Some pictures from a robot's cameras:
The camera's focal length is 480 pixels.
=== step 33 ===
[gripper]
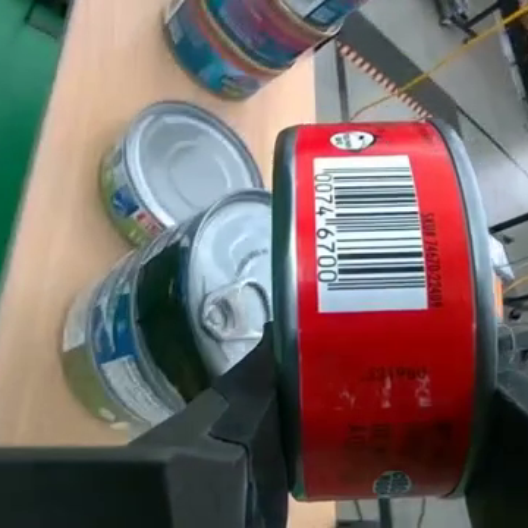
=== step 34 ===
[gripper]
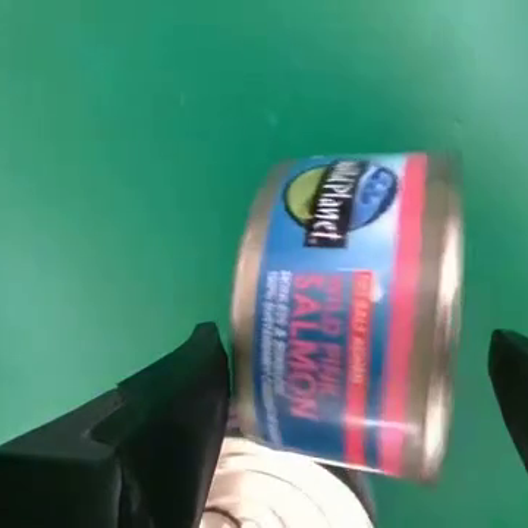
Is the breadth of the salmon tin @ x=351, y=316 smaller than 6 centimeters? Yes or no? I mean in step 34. Yes.
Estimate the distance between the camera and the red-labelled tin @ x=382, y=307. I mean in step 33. From where the picture was taken, the red-labelled tin @ x=382, y=307 is about 7 centimeters away.
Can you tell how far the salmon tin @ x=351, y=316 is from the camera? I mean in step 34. Along the camera's viewing axis, the salmon tin @ x=351, y=316 is 8 centimeters out.
